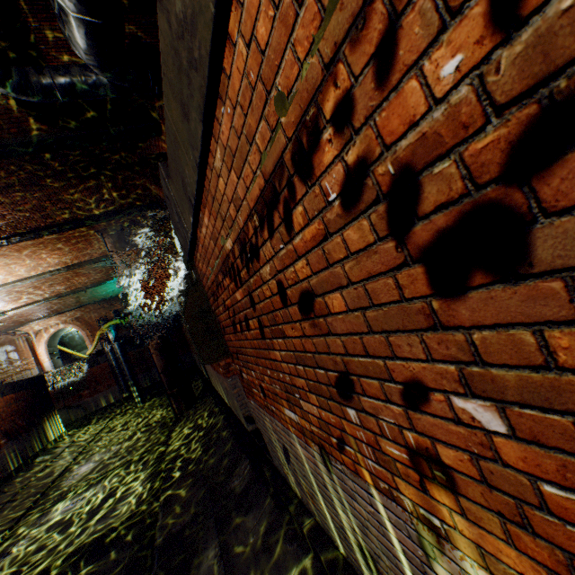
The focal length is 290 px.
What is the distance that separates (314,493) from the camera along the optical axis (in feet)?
9.73

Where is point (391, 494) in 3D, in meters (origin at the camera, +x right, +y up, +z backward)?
(0.52, -1.03, -1.43)

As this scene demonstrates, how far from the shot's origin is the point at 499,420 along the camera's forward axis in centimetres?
74

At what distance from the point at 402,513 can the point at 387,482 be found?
0.52ft

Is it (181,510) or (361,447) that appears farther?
(181,510)

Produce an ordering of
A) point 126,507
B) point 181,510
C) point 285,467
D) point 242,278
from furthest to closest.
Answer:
point 126,507, point 181,510, point 285,467, point 242,278

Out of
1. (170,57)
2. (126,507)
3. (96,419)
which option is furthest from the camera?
(96,419)

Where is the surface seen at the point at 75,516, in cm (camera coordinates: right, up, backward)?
(-642, -694, -873)

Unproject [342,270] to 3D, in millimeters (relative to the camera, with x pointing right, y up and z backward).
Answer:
(212, 64, -1101)

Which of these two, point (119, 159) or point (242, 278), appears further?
point (119, 159)

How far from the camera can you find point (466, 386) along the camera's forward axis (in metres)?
0.79

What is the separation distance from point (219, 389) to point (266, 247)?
9.95 m

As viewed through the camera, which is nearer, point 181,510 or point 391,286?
point 391,286

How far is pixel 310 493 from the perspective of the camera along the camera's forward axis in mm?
3125

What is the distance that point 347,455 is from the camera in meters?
1.76

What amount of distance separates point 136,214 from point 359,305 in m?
14.1

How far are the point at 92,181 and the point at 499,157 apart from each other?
12.7 m

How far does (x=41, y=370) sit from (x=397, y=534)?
34.1m

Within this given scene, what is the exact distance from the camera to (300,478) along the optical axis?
10.8ft

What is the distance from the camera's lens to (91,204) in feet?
37.0

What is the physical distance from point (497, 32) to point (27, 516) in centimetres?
1562

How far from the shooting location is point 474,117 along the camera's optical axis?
0.55 metres

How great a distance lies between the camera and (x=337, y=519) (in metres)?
2.52
